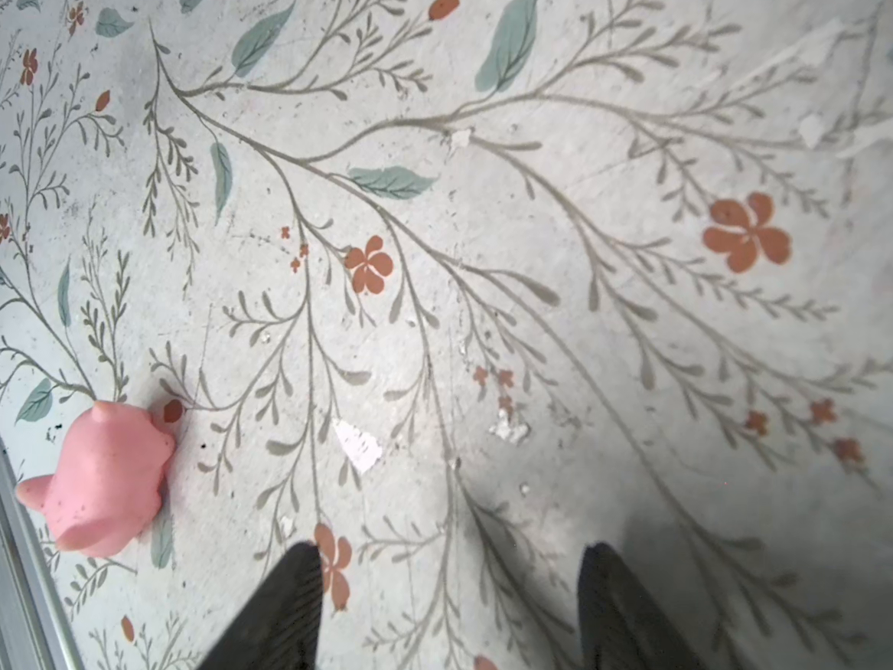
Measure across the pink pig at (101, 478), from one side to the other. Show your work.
Real size ≈ 3.5 cm
Opposite edges: (64, 441), (147, 524)
Size in pixels = √((147 − 64)² + (524 − 441)²) = 117 px
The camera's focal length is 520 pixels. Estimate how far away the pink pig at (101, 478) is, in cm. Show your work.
Depth = focal length × real size ÷ size in pixels = 520 × 3.5 ÷ 117 = 15.6 cm
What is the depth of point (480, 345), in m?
0.120
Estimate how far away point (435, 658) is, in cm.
11.7
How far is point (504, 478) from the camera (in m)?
0.114
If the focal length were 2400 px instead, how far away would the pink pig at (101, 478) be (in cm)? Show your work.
Depth = focal length × real size ÷ size in pixels = 2400 × 3.5 ÷ 117 = 71.8 cm
